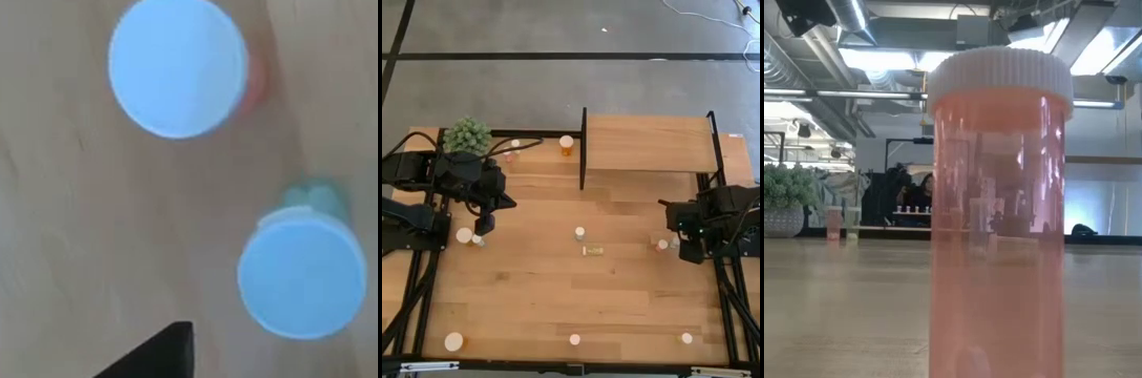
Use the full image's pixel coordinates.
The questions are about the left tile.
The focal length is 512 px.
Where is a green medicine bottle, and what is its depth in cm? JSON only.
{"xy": [299, 273], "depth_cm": 10.1}
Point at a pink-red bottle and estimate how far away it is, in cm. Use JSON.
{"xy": [175, 63], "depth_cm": 9.3}
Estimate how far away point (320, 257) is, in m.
0.100
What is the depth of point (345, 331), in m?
0.171
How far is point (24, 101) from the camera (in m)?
0.163
